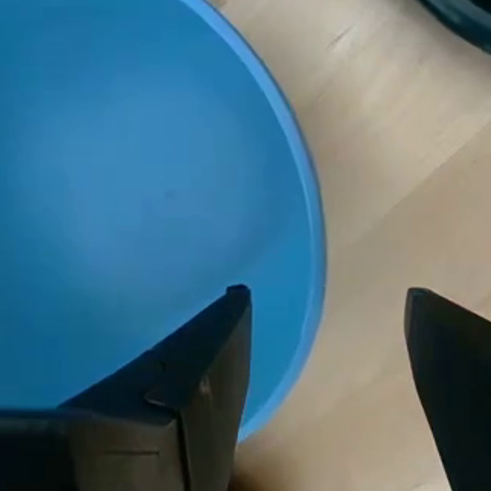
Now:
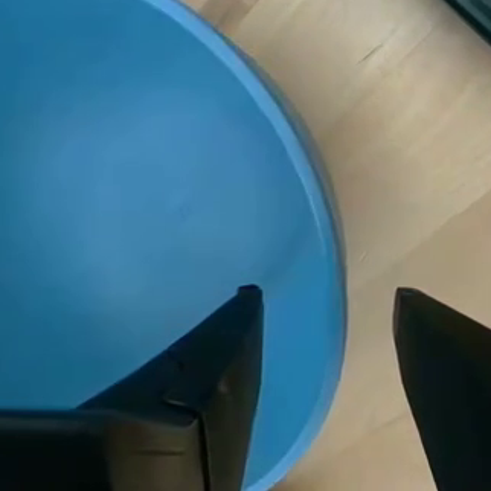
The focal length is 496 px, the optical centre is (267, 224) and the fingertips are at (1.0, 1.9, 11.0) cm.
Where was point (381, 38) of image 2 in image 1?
[349, 22]
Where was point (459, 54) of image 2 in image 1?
[417, 34]
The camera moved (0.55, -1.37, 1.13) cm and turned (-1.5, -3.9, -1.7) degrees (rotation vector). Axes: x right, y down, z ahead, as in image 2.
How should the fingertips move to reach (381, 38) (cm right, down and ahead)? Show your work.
Same point in image 1: (349, 22)
Lens distortion: small
Without the rotation = (349, 22) rotated by (1.5, 3.9, 1.7) degrees = (392, 7)
Disparity in y = 7 − 38 = -31 px
Pixels from centre = 7 − 224 = -217 px
Depth = (focal length × move down − pixels from centre × move ahead) ÷ disparity = (496 × (-1.37) − (-217) × 1.13) ÷ (-31) = (-679.52 − (-245.21)) ÷ (-31) = -434.31 ÷ (-31) = 14.0 cm
Right of the camera = (x − centre x) × depth ÷ focal length = (381 − 267) × 14.0 ÷ 496 = 3.2 cm
Down from the camera = (y − centre y) × depth ÷ focal length = (38 − 224) × 14.0 ÷ 496 = -5.2 cm
Offset = (right, down, depth) − fingertips = (3.2, -5.2, 14.0) − (1.0, 1.9, 11.0) = (2.2, -7.1, 3.0) cm
Between the fingers? no
